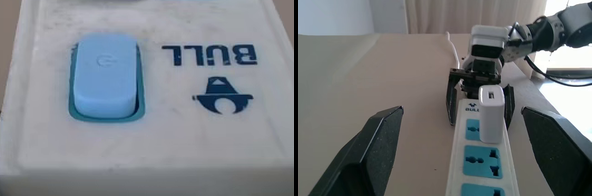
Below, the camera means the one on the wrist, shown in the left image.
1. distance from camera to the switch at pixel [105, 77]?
around 77 mm
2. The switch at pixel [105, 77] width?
around 11 mm
